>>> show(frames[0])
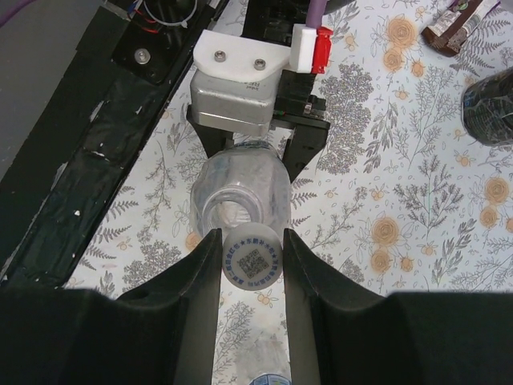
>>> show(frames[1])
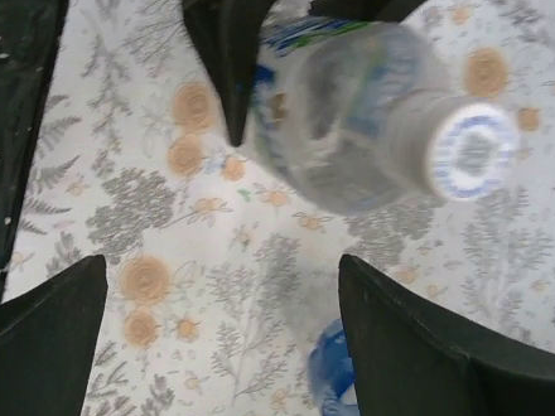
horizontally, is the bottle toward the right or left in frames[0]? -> right
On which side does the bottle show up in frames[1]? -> right
